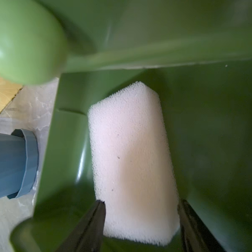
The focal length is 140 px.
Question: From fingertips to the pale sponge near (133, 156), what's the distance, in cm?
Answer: roughly 3.8 cm

